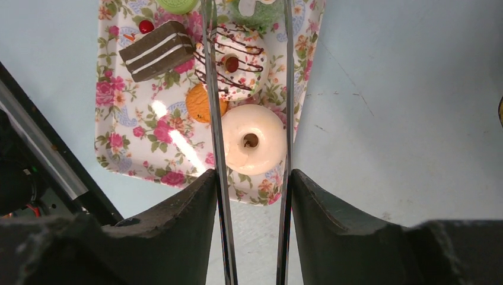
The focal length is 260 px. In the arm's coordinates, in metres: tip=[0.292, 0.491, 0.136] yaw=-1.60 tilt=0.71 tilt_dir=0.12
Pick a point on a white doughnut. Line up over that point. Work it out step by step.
White doughnut: at (250, 120)
Where the gripper would land: (266, 143)
Offset right in the image ≈ -0.015 m
Offset up in the image ≈ 0.022 m
Image right, in the arm's axes = (cos(yaw), sin(yaw)) = (cos(-1.60), sin(-1.60)) = (-0.029, -1.000)
Image up, in the arm's axes = (-sin(yaw), cos(yaw)) = (1.000, -0.029)
Move = offset right × image right + offset up × image up = -0.015 × (-0.029, -1.000) + 0.022 × (1.000, -0.029) = (0.022, 0.014) m
New position = tip + move = (0.292, 0.491) + (0.022, 0.014) = (0.314, 0.505) m
Length of the move = √(0.022² + 0.014²) = 0.026 m
Lined up already (within 0.02 m)? 0.026 ≥ 0.02, so no
